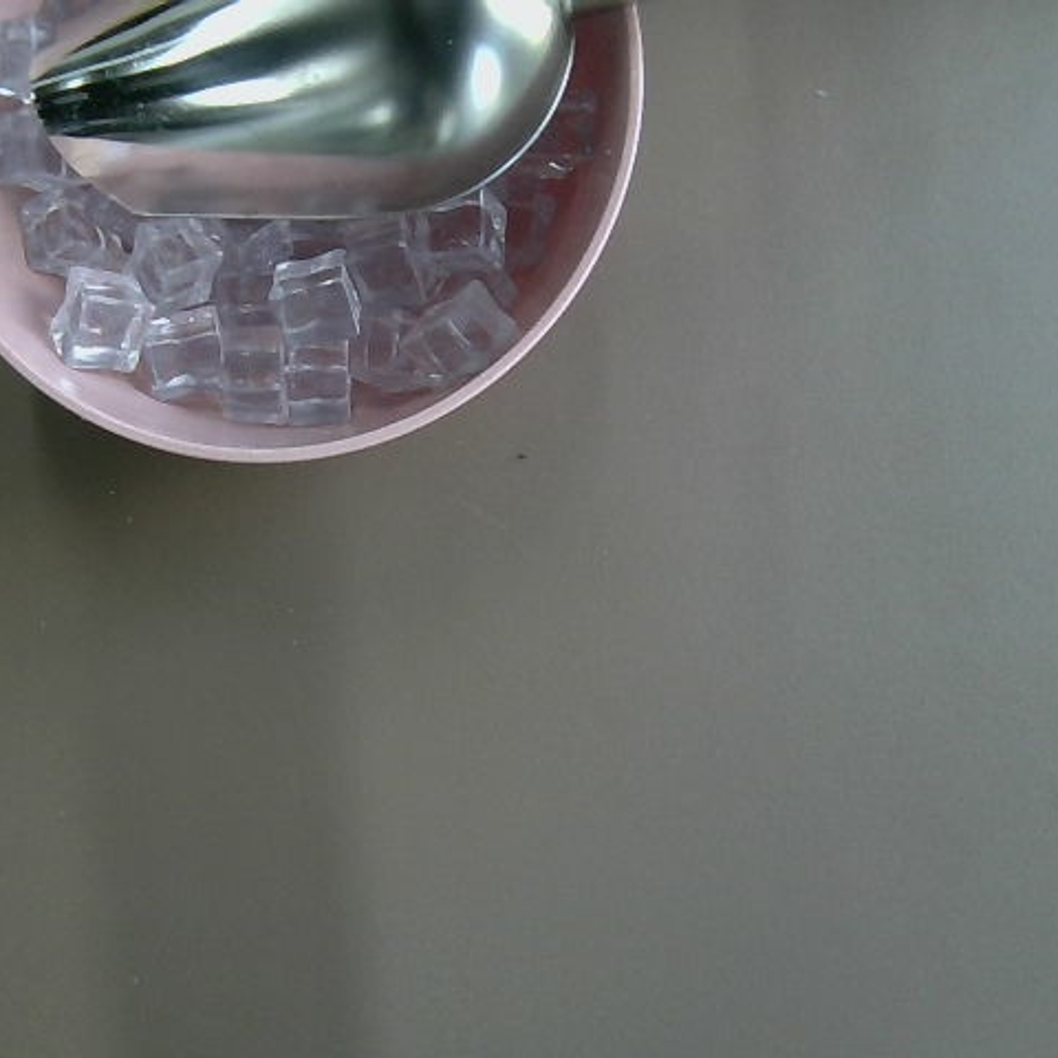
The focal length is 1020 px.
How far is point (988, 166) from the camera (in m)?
0.35
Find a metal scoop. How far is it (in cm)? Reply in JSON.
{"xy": [221, 109], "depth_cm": 27.2}
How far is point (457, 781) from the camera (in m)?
0.36
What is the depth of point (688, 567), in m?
0.36
